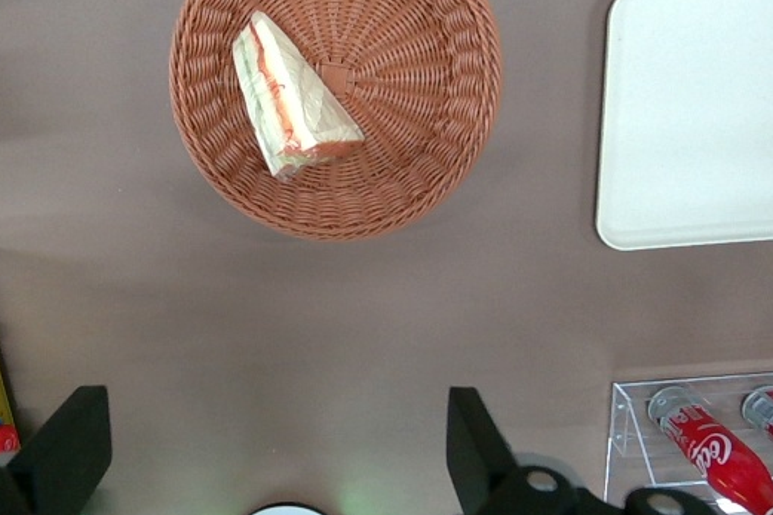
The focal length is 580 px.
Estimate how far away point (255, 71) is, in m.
0.497
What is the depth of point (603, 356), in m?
0.648
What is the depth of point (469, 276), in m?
0.621
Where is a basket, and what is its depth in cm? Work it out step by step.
Location: (376, 0)
Edge pixels: (171, 70), (499, 70)
Span in the image = 499 − 171 = 328 px
Actual span ≈ 28.8 cm
Depth = focal length × actual span / span in the image = 580 × 28.8 / 328 = 50.9 cm
